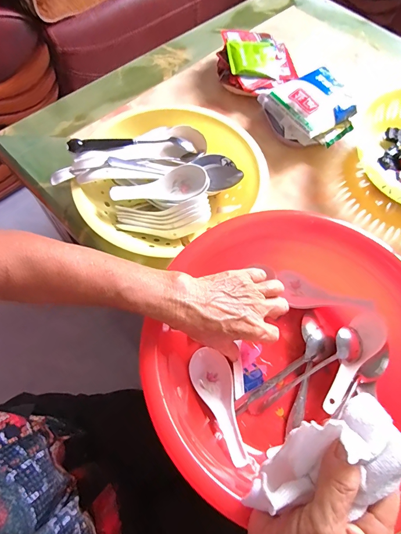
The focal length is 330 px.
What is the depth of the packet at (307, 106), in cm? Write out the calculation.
Edges: (275, 132), (351, 96)
Physical size parallel to the image plane ≈ 13.9 cm
Apparent size = sqrt((351 - 275)^2 + (132 - 96)^2) = 84 px
Distance = focal length * physical size / apparent size = 330 * 13.9 / 84 = 54.6 cm
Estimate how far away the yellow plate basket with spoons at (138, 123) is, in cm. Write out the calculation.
Edges: (70, 182), (270, 181)
Physical size parallel to the image plane ≈ 28.6 cm
Apparent size = sqrt((270 - 70)^2 + (182 - 181)^2) = 200 px
Distance = focal length * physical size / apparent size = 330 * 28.6 / 200 = 47.2 cm
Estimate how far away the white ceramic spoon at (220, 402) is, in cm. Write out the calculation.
Edges: (194, 352), (249, 462)
Physical size parallel to the image plane ≈ 13.4 cm
Apparent size = sqrt((249 - 194)^2 + (462 - 352)^2) = 123 px
Distance = focal length * physical size / apparent size = 330 * 13.4 / 123 = 36.0 cm
